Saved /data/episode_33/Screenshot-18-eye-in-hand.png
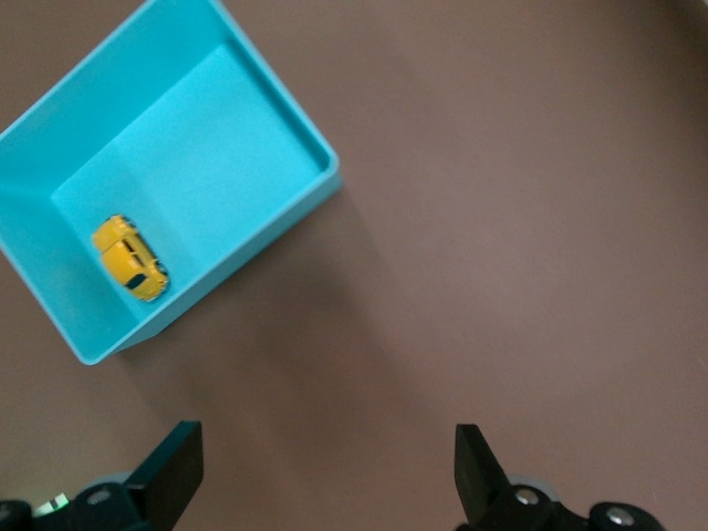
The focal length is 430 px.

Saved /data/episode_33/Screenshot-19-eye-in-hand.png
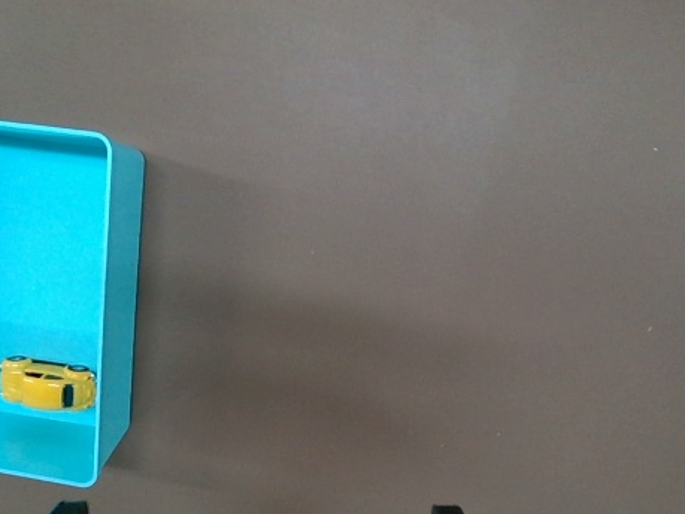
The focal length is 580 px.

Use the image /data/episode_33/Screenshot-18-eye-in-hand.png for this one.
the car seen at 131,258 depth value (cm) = 48
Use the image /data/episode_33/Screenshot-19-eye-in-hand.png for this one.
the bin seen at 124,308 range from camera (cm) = 55
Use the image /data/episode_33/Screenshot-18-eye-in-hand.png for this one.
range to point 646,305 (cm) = 45
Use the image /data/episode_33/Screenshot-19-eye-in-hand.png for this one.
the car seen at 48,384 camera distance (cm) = 56
